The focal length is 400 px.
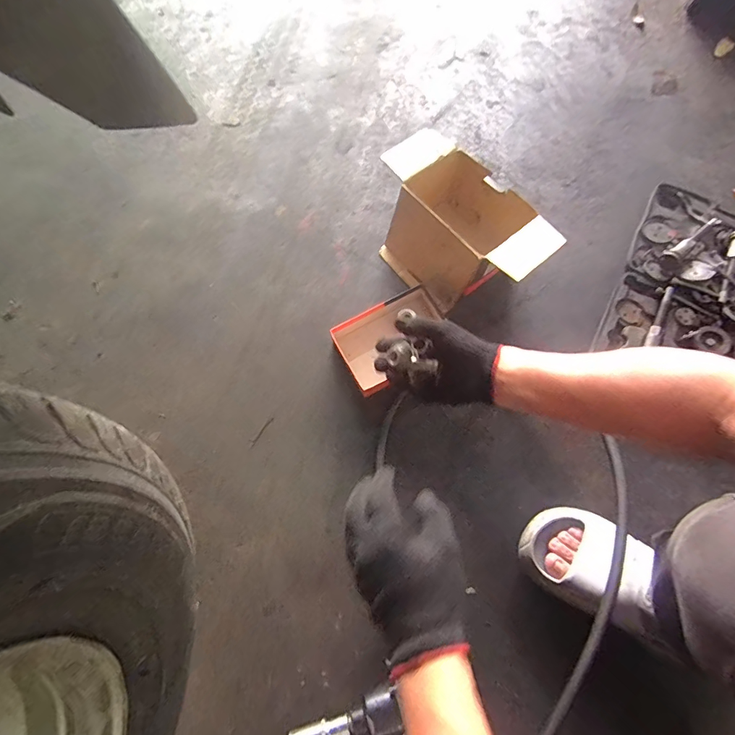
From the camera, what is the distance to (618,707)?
604mm

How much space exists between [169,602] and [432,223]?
590 millimetres

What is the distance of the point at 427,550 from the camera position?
35.9 centimetres

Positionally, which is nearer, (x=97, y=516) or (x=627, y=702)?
(x=97, y=516)

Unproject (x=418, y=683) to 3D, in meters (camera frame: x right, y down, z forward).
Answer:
(0.039, 0.241, 0.309)

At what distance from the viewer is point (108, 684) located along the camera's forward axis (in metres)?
0.30

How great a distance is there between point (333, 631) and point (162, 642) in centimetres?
31.7

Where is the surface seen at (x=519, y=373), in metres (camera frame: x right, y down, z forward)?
(0.172, 0.007, 0.457)

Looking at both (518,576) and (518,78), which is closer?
(518,576)

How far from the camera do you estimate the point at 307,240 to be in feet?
2.59

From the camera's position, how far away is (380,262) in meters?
0.76

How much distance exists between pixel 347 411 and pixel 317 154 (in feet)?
1.89

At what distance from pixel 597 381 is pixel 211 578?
591mm

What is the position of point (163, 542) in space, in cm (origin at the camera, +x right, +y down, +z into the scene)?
(-15.1, 13.0, 30.1)

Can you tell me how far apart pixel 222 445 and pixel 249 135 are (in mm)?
685

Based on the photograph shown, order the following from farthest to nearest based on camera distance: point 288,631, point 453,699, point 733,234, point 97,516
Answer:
1. point 733,234
2. point 288,631
3. point 453,699
4. point 97,516

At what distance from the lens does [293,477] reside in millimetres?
654

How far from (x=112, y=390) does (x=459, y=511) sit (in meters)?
0.63

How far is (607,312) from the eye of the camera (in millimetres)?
707

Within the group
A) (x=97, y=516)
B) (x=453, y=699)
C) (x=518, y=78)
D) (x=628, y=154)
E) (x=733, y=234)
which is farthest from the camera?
(x=518, y=78)

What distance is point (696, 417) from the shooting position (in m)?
0.36

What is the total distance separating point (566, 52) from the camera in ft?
3.17

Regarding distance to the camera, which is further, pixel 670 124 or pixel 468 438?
pixel 670 124
